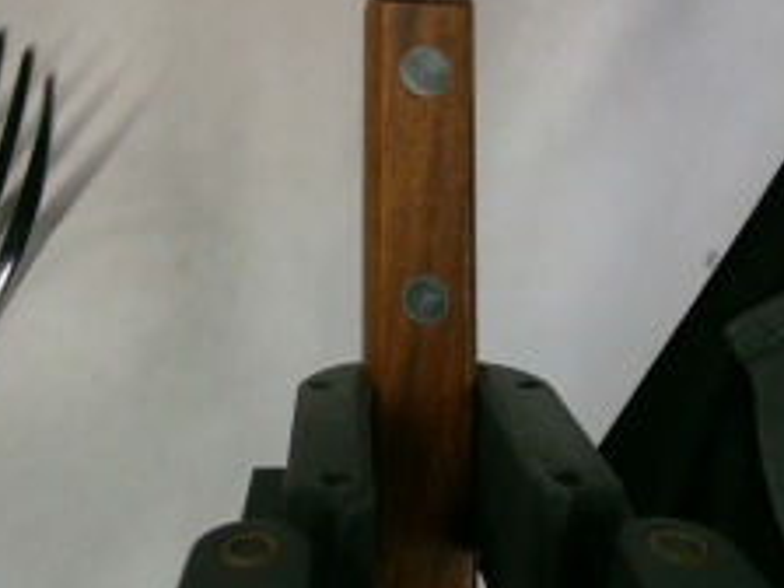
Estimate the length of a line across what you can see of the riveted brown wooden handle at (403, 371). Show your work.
True span ≈ 1.2 cm
Endpoints: (365, 371), (474, 371)
Span in pixels = 474 - 365 = 109 px
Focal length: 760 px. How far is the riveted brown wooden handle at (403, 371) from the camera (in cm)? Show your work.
Distance = focal length * true span / span in pixels = 760 * 1.2 / 109 = 8.4 cm
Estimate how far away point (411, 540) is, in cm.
9.0
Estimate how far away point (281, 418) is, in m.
0.146
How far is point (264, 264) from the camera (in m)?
0.144
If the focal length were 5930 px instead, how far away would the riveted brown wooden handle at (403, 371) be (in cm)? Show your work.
Distance = focal length * true span / span in pixels = 5930 * 1.2 / 109 = 65.3 cm
